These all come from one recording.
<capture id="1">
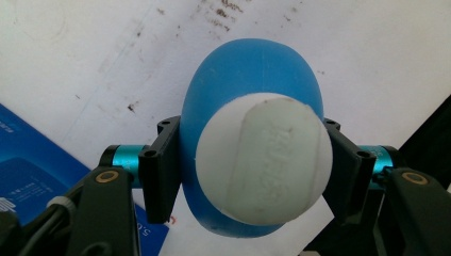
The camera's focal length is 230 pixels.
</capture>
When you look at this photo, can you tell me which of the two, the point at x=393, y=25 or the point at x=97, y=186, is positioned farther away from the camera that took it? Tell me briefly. The farther one is the point at x=393, y=25.
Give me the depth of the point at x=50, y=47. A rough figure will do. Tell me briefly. Depth: 24 centimetres.
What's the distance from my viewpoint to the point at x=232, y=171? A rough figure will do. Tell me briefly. Depth: 6 centimetres.
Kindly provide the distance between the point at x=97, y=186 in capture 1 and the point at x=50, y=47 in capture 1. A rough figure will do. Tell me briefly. The distance is about 25 centimetres.
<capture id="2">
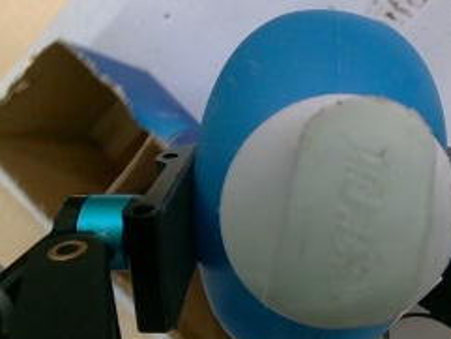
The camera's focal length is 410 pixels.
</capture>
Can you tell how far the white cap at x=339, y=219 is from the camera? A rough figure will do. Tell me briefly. 6 centimetres, roughly.
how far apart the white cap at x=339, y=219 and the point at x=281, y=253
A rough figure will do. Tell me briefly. 1 centimetre
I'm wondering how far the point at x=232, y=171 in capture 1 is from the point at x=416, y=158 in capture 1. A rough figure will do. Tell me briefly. About 29 centimetres.
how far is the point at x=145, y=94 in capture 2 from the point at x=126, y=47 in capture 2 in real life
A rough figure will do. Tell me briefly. They're about 14 centimetres apart.
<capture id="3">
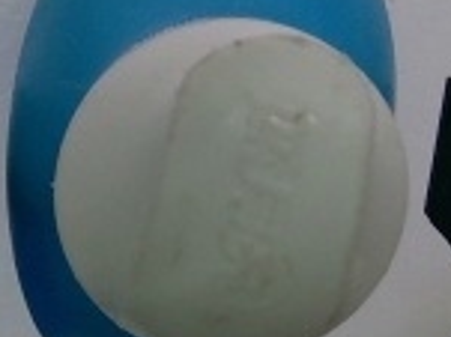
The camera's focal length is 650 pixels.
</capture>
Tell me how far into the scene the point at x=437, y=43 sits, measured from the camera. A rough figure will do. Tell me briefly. Close to 26 centimetres.
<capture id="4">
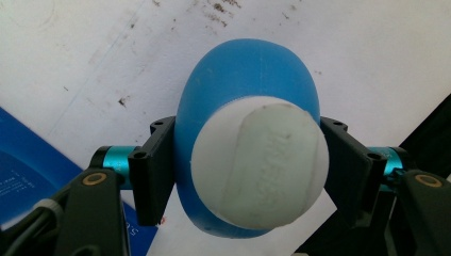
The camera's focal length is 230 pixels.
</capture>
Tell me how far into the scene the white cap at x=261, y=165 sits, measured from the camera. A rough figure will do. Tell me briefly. Close to 6 centimetres.
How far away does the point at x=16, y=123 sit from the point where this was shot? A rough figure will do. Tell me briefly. The camera is 24 centimetres from the point at x=16, y=123.
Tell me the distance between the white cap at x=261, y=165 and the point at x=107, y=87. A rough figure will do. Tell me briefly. They're about 22 centimetres apart.
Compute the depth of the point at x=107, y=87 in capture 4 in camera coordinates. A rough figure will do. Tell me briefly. Depth: 24 centimetres.
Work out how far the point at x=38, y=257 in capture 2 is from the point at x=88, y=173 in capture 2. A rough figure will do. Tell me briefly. 34 centimetres
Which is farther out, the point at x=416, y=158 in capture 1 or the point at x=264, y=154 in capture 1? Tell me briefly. Probably the point at x=416, y=158 in capture 1.
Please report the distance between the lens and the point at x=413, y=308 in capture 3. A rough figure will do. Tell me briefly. Approximately 28 centimetres.
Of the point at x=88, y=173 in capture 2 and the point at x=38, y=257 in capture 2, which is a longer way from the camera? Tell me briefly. The point at x=88, y=173 in capture 2, by depth.
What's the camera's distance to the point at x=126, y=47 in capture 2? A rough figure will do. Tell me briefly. 46 centimetres or so.
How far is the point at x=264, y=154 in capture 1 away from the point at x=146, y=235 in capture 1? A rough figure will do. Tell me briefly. Estimated: 22 centimetres.
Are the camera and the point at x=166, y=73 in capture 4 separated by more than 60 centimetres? No
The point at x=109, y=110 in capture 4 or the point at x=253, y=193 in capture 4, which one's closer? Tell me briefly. Pretty sure it's the point at x=253, y=193 in capture 4.
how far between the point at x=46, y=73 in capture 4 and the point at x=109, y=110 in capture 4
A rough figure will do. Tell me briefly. Just about 7 centimetres.
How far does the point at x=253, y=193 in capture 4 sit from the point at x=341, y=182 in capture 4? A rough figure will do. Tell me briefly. That's roughly 4 centimetres.
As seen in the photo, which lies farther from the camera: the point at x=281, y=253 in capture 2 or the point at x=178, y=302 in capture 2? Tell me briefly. The point at x=178, y=302 in capture 2.
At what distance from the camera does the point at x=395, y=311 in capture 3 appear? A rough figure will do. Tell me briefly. That's 28 centimetres.
